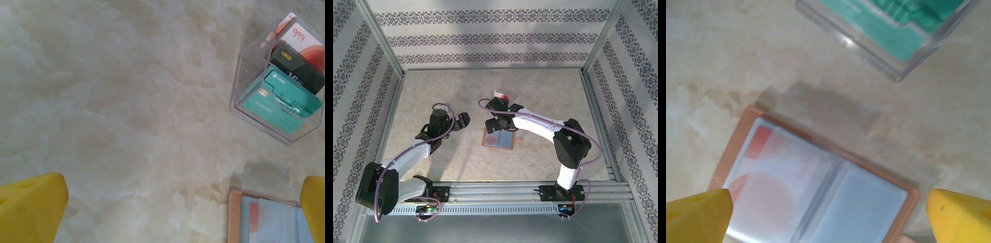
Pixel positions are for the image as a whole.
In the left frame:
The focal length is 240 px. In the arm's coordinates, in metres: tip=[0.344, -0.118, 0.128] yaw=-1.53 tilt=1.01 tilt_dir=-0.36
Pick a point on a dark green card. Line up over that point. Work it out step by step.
Dark green card: at (297, 66)
Spot straight below the gripper: (105, 198)
Gap right in the picture ≈ 0.192 m
Gap up in the picture ≈ 0.152 m
Picture right, in the arm's axes = (cos(yaw), sin(yaw)) = (cos(-1.53), sin(-1.53)) = (0.041, -0.999)
Picture up, in the arm's axes = (-sin(yaw), cos(yaw)) = (0.999, 0.041)
Move = gap right × picture right + gap up × picture up = 0.192 × (0.041, -0.999) + 0.152 × (0.999, 0.041) = (0.160, -0.186) m
Goal = tip + move = (0.344, -0.118) + (0.160, -0.186) = (0.504, -0.304) m
Length of the move = √(0.160² + (-0.186)²) = 0.245 m
Already lined up (within 0.02 m)? 0.245 ≥ 0.02, so no
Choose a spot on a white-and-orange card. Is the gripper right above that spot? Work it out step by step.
White-and-orange card: at (305, 42)
Spot straight below the gripper: (105, 198)
Gap right in the picture ≈ 0.195 m
Gap up in the picture ≈ 0.179 m
Picture right, in the arm's axes = (cos(yaw), sin(yaw)) = (cos(-1.53), sin(-1.53)) = (0.041, -0.999)
Picture up, in the arm's axes = (-sin(yaw), cos(yaw)) = (0.999, 0.041)
Move = gap right × picture right + gap up × picture up = 0.195 × (0.041, -0.999) + 0.179 × (0.999, 0.041) = (0.187, -0.187) m
Goal = tip + move = (0.344, -0.118) + (0.187, -0.187) = (0.531, -0.305) m
Length of the move = √(0.187² + (-0.187)²) = 0.264 m
Lined up (within 0.02 m)? 0.264 ≥ 0.02, so no
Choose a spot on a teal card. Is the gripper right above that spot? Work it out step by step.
Teal card: at (276, 102)
Spot straight below the gripper: (105, 198)
Gap right in the picture ≈ 0.177 m
Gap up in the picture ≈ 0.111 m
Picture right, in the arm's axes = (cos(yaw), sin(yaw)) = (cos(-1.53), sin(-1.53)) = (0.041, -0.999)
Picture up, in the arm's axes = (-sin(yaw), cos(yaw)) = (0.999, 0.041)
Move = gap right × picture right + gap up × picture up = 0.177 × (0.041, -0.999) + 0.111 × (0.999, 0.041) = (0.118, -0.172) m
Goal = tip + move = (0.344, -0.118) + (0.118, -0.172) = (0.462, -0.290) m
Length of the move = √(0.118² + (-0.172)²) = 0.209 m
Lined up (within 0.02 m)? 0.209 ≥ 0.02, so no
